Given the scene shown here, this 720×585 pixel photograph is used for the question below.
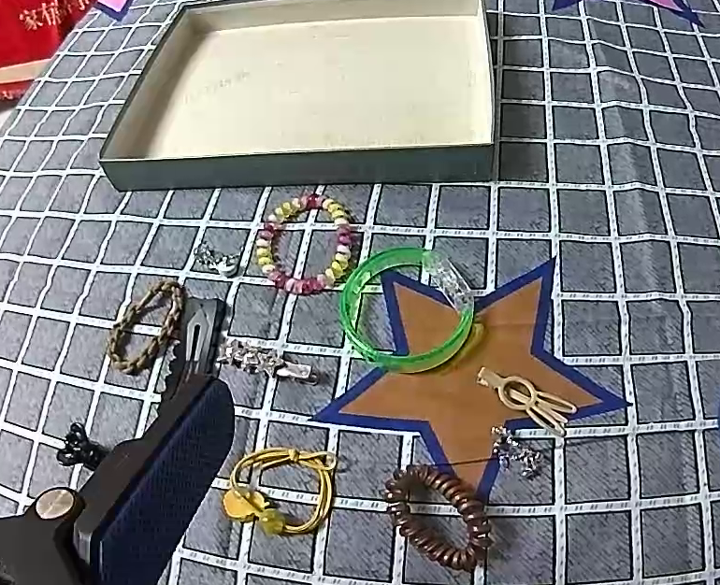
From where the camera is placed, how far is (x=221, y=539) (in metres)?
0.281

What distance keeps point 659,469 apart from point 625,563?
0.176ft

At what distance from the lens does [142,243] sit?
38.8 cm

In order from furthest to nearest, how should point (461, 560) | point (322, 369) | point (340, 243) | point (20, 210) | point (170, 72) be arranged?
point (170, 72), point (20, 210), point (340, 243), point (322, 369), point (461, 560)

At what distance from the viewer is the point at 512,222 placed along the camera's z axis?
13.93 inches

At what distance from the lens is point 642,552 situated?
242 mm

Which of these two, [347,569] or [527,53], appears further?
[527,53]

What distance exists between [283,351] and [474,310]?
4.44 inches

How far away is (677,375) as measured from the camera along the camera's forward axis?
0.932 feet

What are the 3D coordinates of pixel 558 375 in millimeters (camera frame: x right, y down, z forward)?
(107, 47, 300)

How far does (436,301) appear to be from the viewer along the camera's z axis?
0.336 metres

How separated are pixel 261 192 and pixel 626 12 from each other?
382mm

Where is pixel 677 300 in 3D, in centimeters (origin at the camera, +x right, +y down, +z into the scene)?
(18.8, 0.9, 30.7)

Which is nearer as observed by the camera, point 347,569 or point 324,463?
point 347,569

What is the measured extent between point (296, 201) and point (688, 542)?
1.024ft

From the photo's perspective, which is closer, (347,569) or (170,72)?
(347,569)

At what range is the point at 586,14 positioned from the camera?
1.511ft

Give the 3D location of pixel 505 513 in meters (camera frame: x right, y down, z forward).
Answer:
(0.068, 0.113, 0.268)

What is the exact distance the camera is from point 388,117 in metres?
0.415

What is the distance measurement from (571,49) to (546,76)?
0.046 meters

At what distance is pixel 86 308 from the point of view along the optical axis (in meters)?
0.368

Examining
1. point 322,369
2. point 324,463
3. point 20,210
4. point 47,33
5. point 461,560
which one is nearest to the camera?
point 461,560

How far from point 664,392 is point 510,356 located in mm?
89
